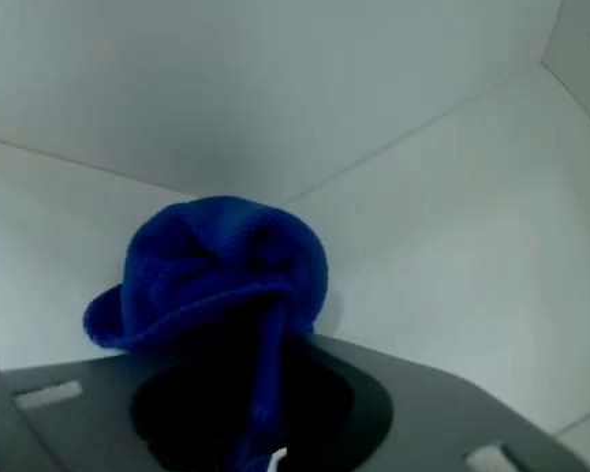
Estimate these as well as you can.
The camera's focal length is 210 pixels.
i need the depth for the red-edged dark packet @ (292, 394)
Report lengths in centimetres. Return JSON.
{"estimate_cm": null}

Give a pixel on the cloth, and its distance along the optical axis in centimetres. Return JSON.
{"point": [213, 284], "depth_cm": 9.9}

